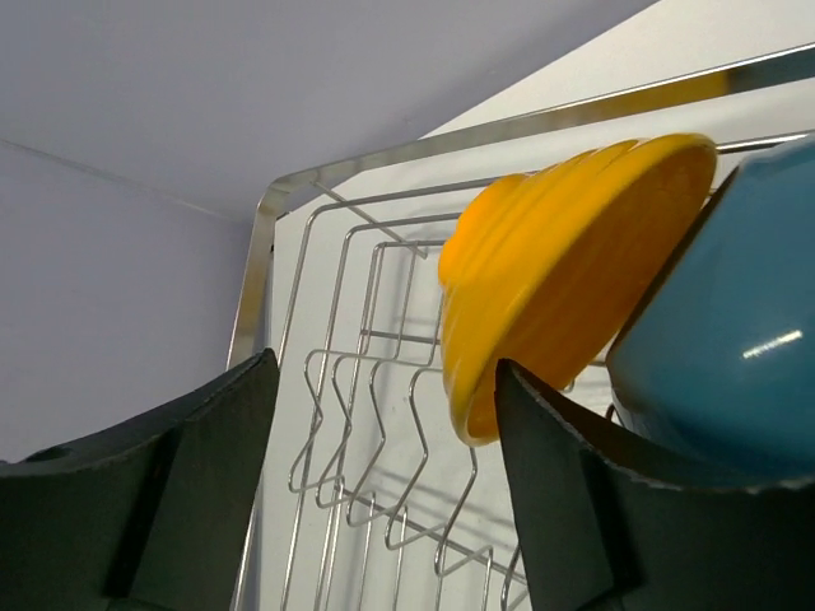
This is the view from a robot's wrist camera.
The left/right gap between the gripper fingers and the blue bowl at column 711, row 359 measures 7.4 centimetres right.
